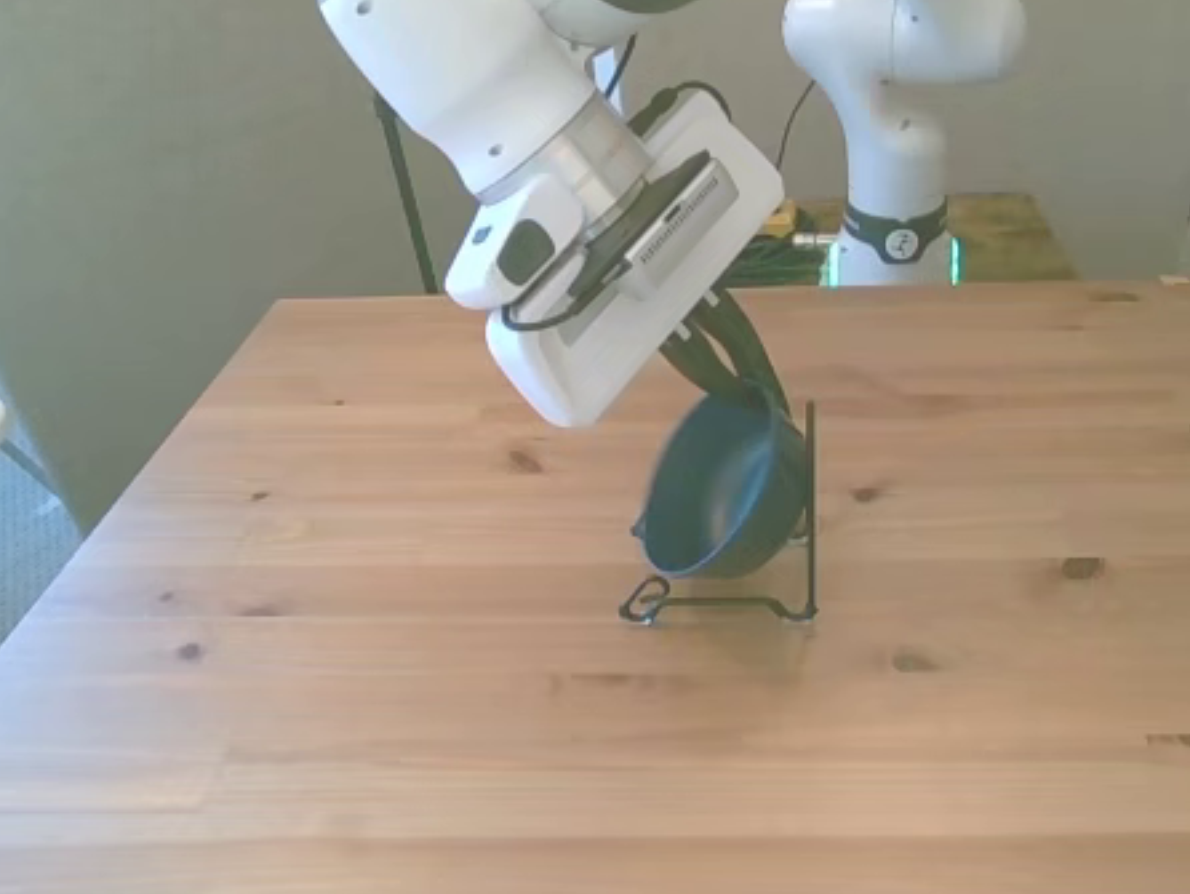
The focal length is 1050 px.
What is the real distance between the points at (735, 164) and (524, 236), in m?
0.146
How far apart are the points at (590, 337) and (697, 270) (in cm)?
7.7
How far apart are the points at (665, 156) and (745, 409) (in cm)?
15.9
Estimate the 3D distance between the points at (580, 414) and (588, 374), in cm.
2.2
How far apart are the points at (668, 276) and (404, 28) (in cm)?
18.7
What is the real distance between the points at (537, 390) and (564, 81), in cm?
16.0
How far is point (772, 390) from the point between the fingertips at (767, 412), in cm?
1.8
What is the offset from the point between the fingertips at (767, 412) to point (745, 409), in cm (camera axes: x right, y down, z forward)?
-1.3, -0.2, -1.5
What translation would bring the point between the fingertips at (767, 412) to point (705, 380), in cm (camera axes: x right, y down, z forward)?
-3.7, -2.0, -2.8
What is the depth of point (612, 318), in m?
0.574
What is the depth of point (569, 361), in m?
0.561
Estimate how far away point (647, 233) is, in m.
0.588
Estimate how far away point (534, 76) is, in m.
0.523
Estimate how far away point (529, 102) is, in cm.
52.2
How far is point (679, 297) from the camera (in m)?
0.597
